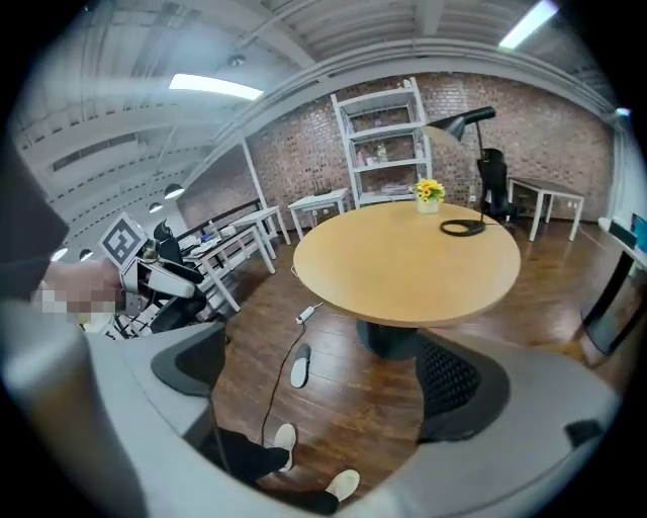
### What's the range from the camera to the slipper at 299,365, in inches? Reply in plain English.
The distance between the lens and the slipper at 299,365 is 41.1 in.

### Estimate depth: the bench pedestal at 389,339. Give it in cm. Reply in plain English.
Relative to the camera, the bench pedestal at 389,339 sits at a depth of 107.4 cm.

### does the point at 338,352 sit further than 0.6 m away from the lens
Yes

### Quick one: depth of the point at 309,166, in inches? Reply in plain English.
The point at 309,166 lies at roughly 118.1 in from the camera.

